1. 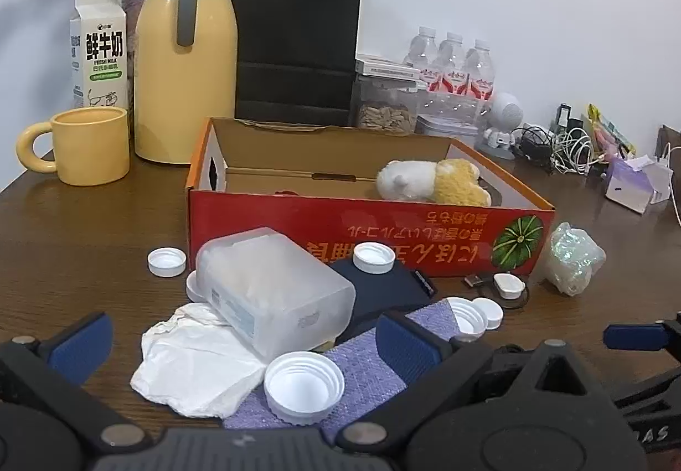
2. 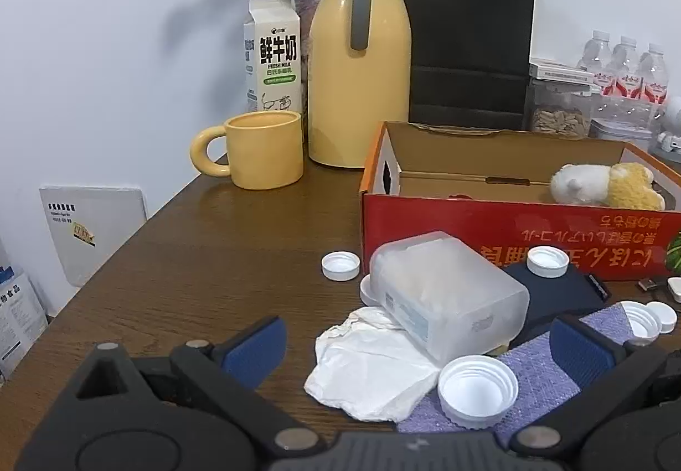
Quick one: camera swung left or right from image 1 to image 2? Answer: Left.
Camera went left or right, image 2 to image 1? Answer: Right.
